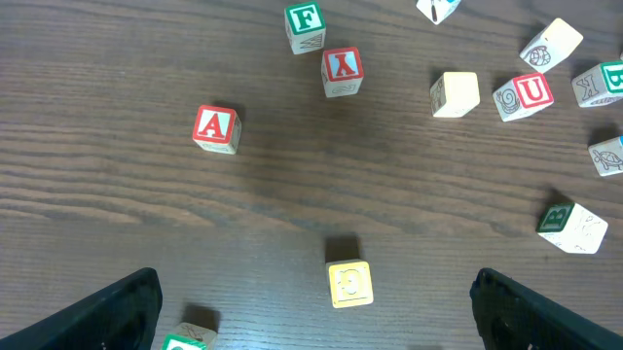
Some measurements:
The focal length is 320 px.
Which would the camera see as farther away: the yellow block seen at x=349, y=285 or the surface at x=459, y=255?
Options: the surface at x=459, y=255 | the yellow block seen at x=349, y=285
the surface at x=459, y=255
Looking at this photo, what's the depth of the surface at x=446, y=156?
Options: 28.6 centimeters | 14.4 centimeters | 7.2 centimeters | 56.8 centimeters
28.6 centimeters
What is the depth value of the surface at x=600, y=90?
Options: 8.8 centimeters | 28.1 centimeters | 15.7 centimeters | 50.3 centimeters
28.1 centimeters
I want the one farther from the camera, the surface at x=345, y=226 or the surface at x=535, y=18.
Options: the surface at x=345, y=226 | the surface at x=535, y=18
the surface at x=535, y=18
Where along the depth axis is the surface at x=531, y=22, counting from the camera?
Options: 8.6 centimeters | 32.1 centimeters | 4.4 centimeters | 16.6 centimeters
32.1 centimeters
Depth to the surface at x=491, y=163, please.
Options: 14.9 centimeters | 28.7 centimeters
28.7 centimeters
